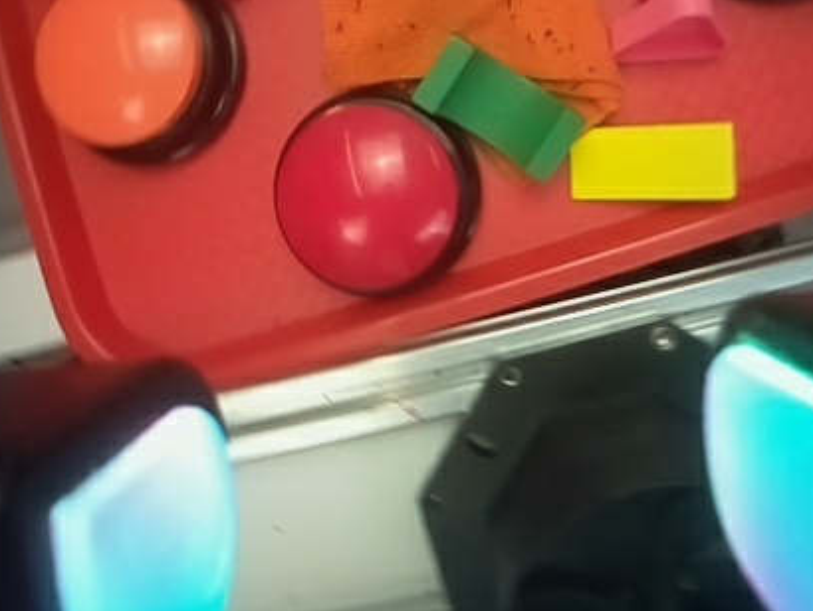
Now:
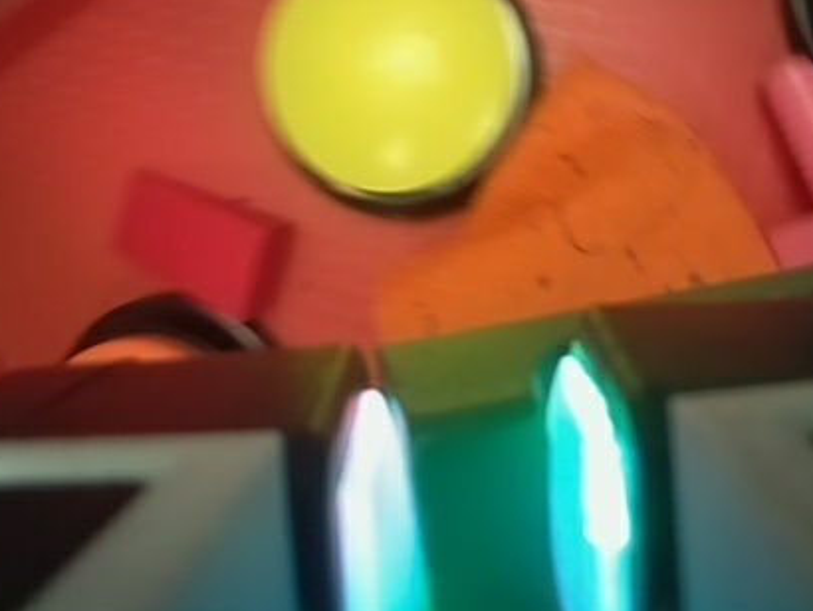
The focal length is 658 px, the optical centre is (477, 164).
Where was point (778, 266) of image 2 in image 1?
[610, 45]
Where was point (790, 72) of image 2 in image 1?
out of view
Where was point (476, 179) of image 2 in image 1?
out of view
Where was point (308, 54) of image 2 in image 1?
out of view
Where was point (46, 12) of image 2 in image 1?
out of view
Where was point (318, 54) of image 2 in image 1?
out of view
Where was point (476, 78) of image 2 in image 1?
out of view
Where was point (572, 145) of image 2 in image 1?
out of view
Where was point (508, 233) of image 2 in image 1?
out of view
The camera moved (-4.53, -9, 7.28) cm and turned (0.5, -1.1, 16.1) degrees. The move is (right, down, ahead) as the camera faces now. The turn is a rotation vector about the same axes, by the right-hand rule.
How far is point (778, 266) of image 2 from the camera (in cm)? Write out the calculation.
Match in image 1: (610, 45)
Lens distortion: small
Corrected for the turn = (610, 45) rotated by (-0.5, 1.1, -16.1) degrees = (585, 16)
Parallax in y = 16 - 266 = -250 px
Pixels from centre = 16 - 164 = -148 px
Depth = (focal length × move down - pixels from centre × move ahead) / parallax = (658 × (-9) - (-148) × 7.28) / (-250) = (-5922 - (-1077.44)) / (-250) = -4844.56 / (-250) = 19.4 cm
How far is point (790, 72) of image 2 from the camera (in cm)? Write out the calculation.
Match in image 1: out of view, so can't triangulate
Estimated depth ≈ 19.5 cm
